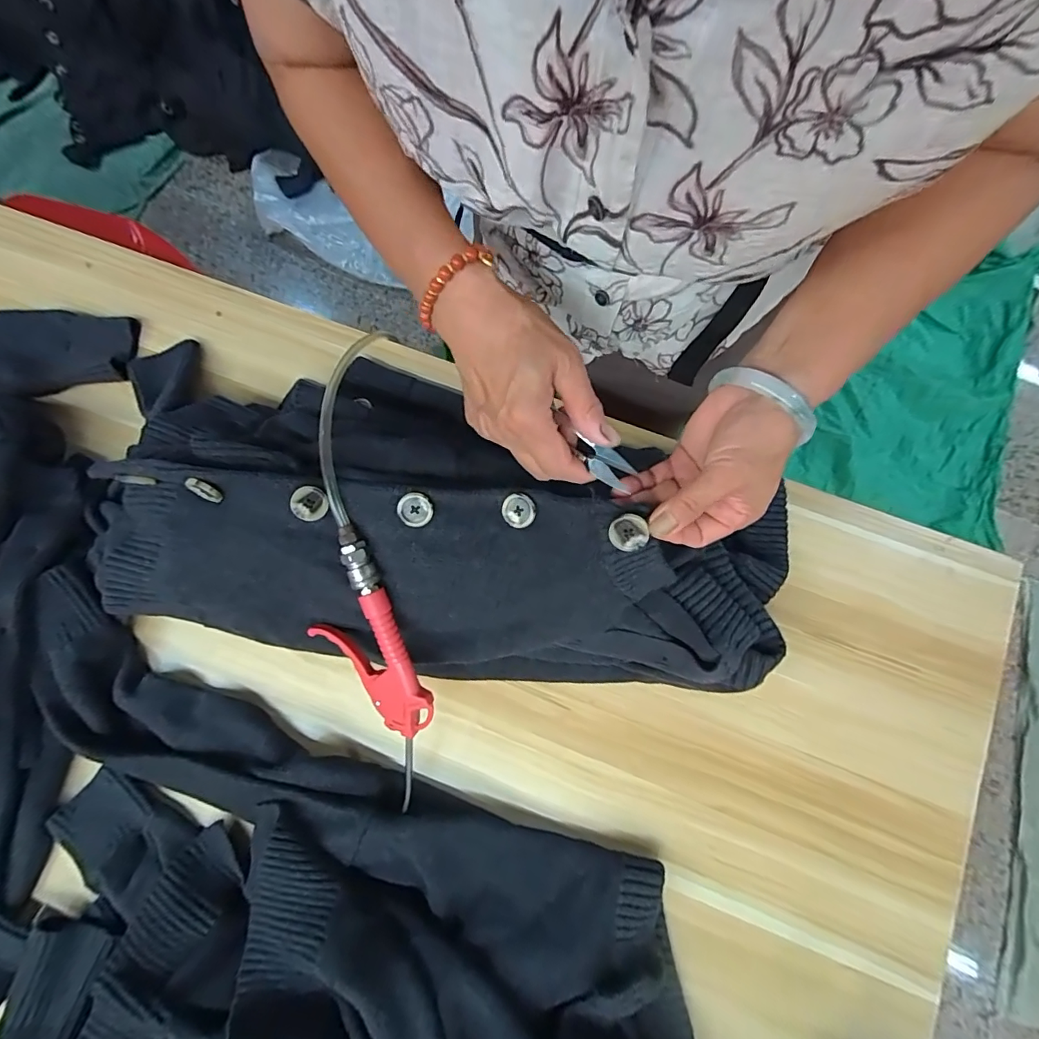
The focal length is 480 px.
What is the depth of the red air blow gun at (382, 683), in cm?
39.7
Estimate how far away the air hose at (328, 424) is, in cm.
43.7
